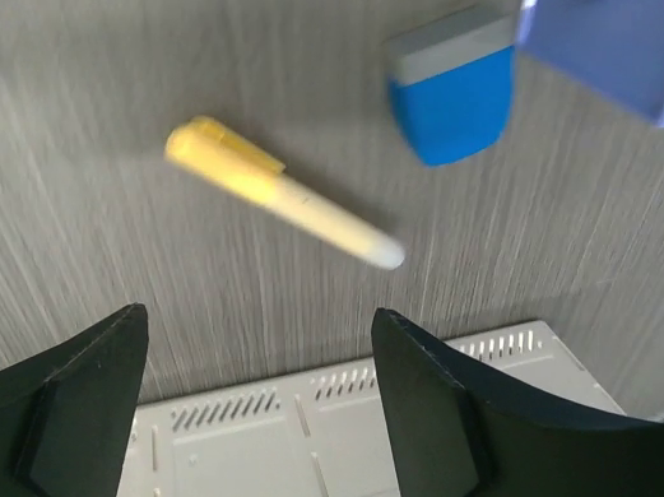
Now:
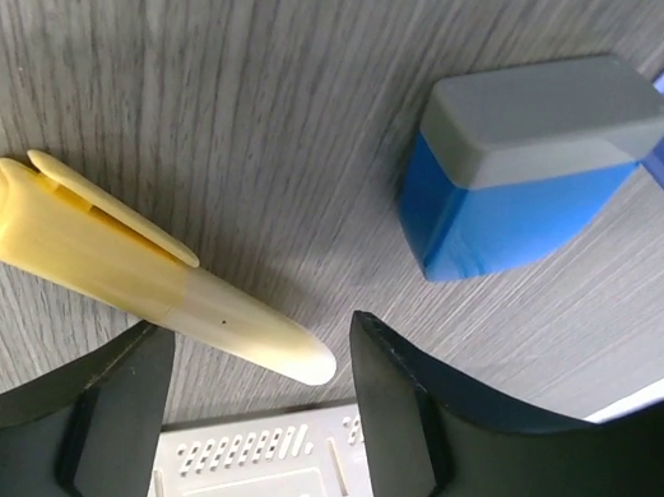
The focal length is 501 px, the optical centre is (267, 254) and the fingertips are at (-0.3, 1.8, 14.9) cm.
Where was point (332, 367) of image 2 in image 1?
[400, 256]
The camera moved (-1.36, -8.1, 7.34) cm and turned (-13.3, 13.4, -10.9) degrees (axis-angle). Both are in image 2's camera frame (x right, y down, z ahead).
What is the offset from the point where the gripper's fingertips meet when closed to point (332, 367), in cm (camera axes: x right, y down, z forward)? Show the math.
Same point in image 1: (400, 256)
Lens distortion: small
Corrected for the turn = (400, 256) rotated by (13.3, -13.4, 10.9) degrees = (290, 154)
Disparity in y = 154 - 367 = -213 px
Pixels from centre = 154 - 254 = -100 px
Depth = (focal length × move down - pixels from centre × move ahead) / disparity = (501 × (-8.1) - (-100) × 7.34) / (-213) = (-4058.1 - (-734)) / (-213) = -3324.1 / (-213) = 15.6 cm
Right of the camera = (x - centre x) × depth / focal length = (332 - 267) × 15.6 / 501 = 2.0 cm
Down from the camera = (y - centre y) × depth / focal length = (367 - 254) × 15.6 / 501 = 3.5 cm
From the fingertips = (right, down, depth) - fingertips = (2.0, 3.5, 15.6) - (-0.3, 1.8, 14.9) = (2.3, 1.7, 0.7) cm
Would closing now pinch that exact spot? maybe
